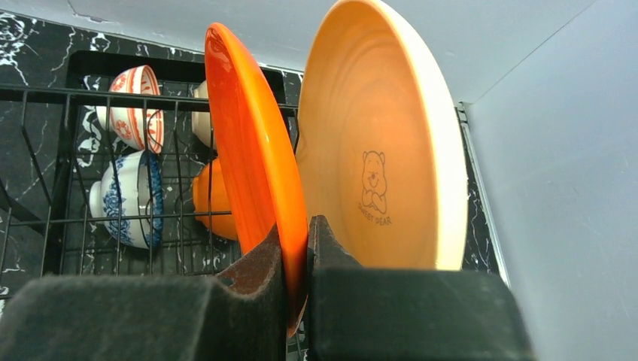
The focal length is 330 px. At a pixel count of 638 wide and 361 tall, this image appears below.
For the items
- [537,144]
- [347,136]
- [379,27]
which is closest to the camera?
[379,27]

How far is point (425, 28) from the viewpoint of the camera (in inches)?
22.97

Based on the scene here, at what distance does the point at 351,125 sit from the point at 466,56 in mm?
562

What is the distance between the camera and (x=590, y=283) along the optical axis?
52.9 cm

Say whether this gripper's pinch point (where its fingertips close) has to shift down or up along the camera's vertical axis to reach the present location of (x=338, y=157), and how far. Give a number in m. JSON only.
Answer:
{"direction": "up", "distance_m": 0.037}

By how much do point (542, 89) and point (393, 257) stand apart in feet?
2.127

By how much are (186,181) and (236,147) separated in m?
0.305

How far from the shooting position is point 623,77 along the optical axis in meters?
0.510

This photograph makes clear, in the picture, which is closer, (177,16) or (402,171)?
(402,171)

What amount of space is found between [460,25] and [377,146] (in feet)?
1.719

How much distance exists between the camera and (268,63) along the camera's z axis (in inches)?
24.45

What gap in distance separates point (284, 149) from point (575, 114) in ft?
2.173

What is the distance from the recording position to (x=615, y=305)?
0.498m

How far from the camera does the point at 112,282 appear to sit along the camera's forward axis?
33 millimetres

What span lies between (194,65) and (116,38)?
0.145 m

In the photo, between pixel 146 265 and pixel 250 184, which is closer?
pixel 250 184

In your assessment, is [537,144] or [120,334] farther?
[537,144]

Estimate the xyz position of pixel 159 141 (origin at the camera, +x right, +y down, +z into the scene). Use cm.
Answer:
(-22.7, -6.1, 45.8)

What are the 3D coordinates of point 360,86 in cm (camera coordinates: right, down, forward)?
(2.5, -6.0, 19.8)

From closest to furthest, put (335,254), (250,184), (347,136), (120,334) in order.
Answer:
1. (120,334)
2. (335,254)
3. (250,184)
4. (347,136)

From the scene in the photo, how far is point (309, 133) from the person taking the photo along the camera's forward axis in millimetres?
260

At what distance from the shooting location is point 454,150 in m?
0.101

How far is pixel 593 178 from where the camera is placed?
537 millimetres

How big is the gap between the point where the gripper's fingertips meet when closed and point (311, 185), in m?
0.122

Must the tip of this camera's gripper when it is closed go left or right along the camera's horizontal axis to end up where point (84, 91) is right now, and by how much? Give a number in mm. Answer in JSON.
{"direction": "left", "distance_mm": 152}

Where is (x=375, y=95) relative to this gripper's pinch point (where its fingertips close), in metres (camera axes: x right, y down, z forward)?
(0.039, -0.067, 0.035)

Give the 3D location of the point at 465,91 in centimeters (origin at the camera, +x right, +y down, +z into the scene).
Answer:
(34.0, -21.6, 75.7)
